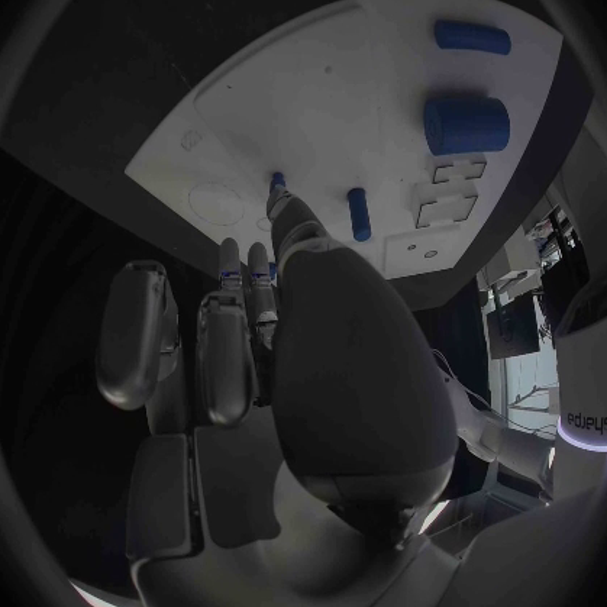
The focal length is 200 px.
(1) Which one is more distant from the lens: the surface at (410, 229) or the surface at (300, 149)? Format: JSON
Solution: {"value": "surface at (410, 229)"}
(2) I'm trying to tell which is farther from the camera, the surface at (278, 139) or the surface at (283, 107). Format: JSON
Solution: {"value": "surface at (278, 139)"}
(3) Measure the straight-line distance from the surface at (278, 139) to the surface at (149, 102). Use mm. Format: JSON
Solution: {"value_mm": 98}
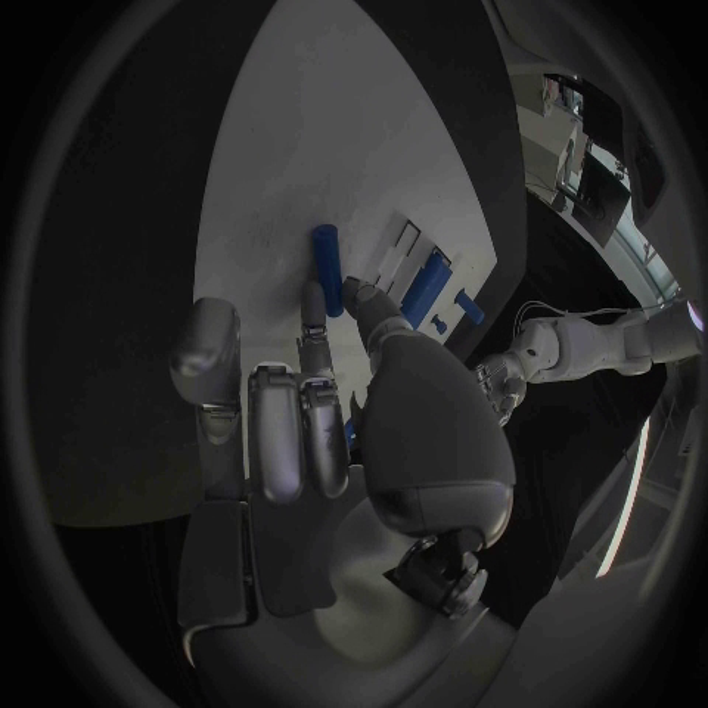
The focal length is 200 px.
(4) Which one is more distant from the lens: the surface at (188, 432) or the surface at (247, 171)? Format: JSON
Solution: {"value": "surface at (188, 432)"}
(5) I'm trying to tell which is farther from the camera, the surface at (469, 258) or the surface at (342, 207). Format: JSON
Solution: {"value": "surface at (469, 258)"}
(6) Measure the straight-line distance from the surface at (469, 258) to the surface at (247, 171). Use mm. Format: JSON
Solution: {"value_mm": 260}
